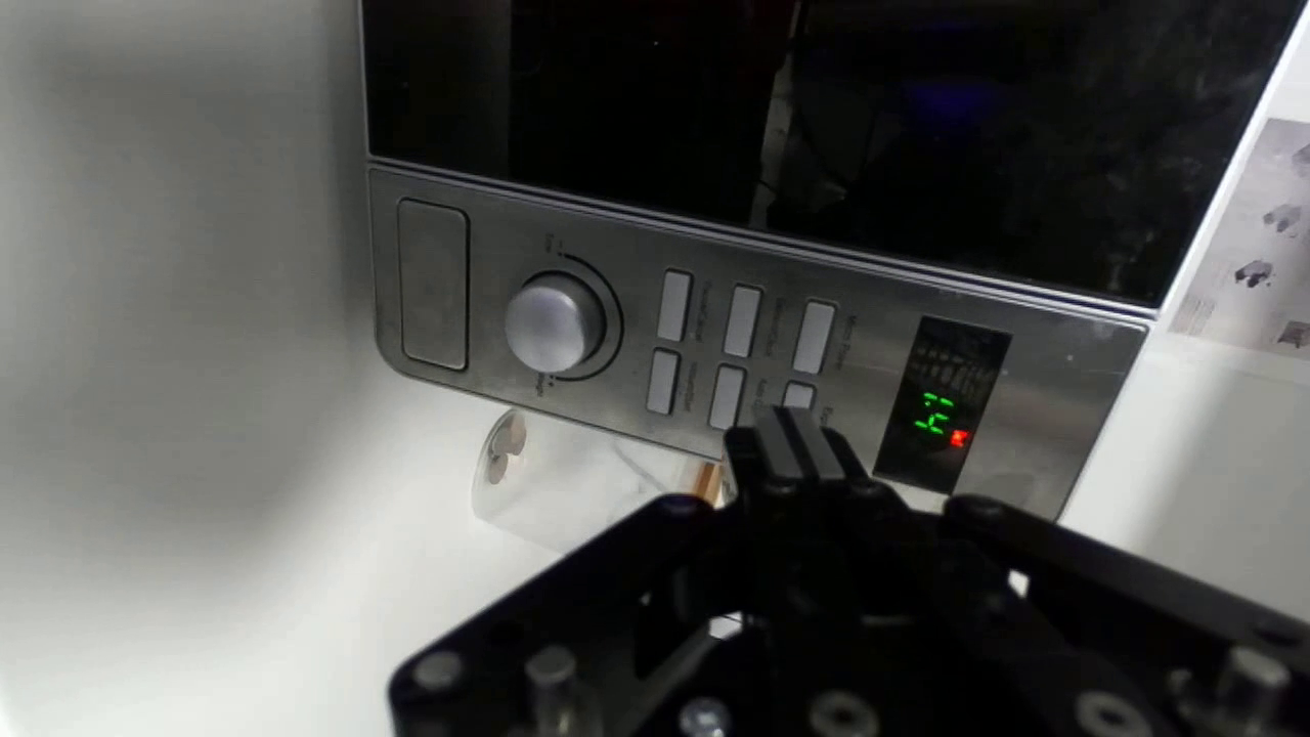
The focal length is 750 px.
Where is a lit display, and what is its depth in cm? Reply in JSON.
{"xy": [925, 409], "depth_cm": 21.7}
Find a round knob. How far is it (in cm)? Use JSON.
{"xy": [553, 323], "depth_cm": 23.8}
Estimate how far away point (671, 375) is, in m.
0.241
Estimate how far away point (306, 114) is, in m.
0.235
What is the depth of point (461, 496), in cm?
41.1
